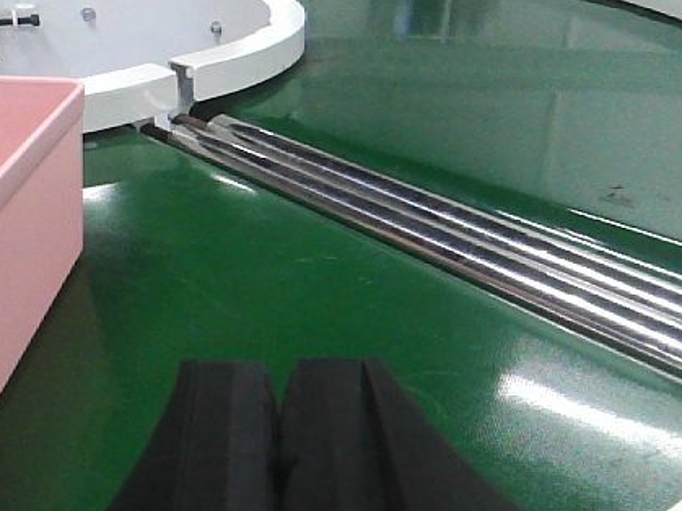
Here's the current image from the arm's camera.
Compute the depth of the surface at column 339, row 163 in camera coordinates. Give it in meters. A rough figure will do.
0.61 m
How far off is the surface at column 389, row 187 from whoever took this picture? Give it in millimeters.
576 mm
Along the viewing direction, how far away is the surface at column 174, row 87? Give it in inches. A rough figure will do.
26 in
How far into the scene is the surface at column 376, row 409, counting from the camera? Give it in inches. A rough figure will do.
4 in
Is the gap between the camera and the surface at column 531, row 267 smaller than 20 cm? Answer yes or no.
no
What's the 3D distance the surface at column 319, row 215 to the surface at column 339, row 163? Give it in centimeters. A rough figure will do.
9 cm
